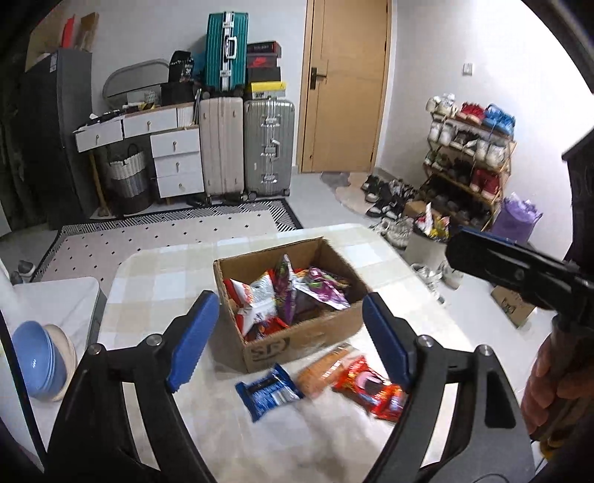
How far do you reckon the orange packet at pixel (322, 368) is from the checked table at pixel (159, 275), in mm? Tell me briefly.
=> About 498 millimetres apart.
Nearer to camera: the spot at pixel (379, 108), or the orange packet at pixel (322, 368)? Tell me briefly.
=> Should be the orange packet at pixel (322, 368).
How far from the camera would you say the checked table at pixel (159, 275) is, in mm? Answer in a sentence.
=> Its depth is about 575 millimetres.
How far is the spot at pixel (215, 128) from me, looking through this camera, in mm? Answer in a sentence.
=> I'd say 1833 millimetres.
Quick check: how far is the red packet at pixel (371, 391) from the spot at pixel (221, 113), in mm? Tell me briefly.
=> Around 2190 millimetres.
